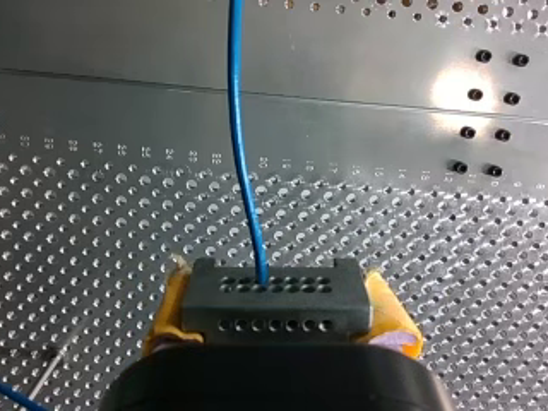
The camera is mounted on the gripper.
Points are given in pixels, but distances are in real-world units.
- Distance (the spot at (11, 48), the spot at (88, 31)): 6 centimeters.
- estimated 3D distance, the spot at (399, 71) to the spot at (317, 201): 13 centimeters.
- Distance (the spot at (420, 101), the spot at (463, 127)): 4 centimeters.
